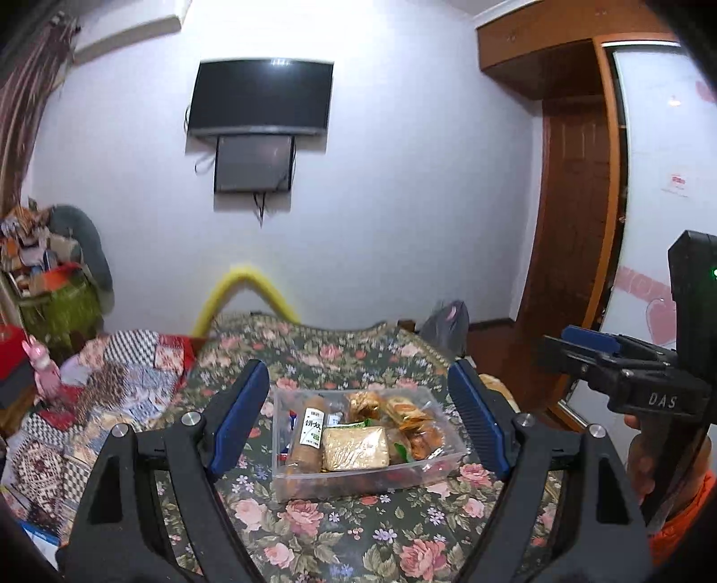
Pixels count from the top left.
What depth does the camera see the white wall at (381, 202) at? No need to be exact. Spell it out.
One hundred fifty-one centimetres.

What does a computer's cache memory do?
Keeps frequently used data quickly accessible

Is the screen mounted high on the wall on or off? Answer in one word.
Off

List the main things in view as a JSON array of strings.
["wall-mounted screen", "air conditioner", "curtain", "pink rabbit figure", "patchwork cloth", "floral tablecloth", "clear plastic container", "packaged food", "yellow curved object", "dark plastic bag", "brown door", "black gripper", "hand"]

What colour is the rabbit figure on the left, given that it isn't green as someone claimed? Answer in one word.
Pink

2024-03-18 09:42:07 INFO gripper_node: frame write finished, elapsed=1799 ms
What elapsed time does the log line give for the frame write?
The frame write took 1799 ms.

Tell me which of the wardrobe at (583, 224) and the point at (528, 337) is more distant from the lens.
The point at (528, 337).

